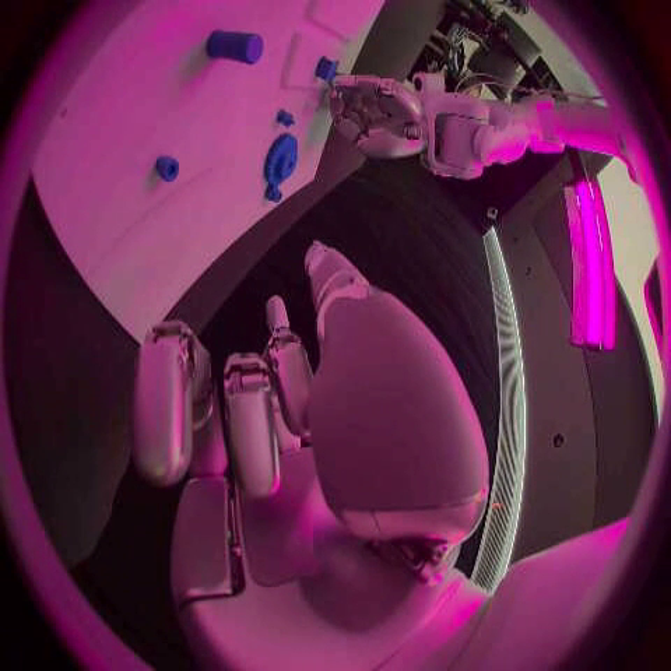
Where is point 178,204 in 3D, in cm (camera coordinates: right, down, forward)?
(-13.5, -9.1, 11.7)

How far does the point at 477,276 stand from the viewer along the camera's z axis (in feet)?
4.845

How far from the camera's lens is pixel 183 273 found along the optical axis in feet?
0.565

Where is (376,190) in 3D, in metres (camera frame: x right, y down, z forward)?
(0.368, -0.950, 1.350)

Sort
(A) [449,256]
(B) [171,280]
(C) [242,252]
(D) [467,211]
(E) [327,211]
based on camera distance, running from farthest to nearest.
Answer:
1. (D) [467,211]
2. (A) [449,256]
3. (E) [327,211]
4. (C) [242,252]
5. (B) [171,280]

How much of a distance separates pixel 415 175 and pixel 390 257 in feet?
4.723

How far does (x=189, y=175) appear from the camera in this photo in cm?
11.0

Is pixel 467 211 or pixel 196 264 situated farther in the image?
pixel 467 211

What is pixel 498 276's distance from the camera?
1.552 m

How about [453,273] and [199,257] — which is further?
[453,273]

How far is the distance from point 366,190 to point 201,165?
1483mm

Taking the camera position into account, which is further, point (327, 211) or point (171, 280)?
point (327, 211)

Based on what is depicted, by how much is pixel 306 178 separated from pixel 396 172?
184.8cm

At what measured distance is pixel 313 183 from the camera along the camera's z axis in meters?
0.392

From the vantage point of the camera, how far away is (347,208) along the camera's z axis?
45.57 inches

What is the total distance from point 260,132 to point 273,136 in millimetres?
27

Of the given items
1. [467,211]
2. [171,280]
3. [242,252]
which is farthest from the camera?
[467,211]

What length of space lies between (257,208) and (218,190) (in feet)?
0.316

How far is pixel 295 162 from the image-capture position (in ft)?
0.734

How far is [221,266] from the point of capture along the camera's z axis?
253mm

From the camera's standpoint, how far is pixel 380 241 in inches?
44.90

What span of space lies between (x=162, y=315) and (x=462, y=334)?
1.444 m

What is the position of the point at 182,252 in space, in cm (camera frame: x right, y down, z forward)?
(-15.8, -7.0, 15.4)
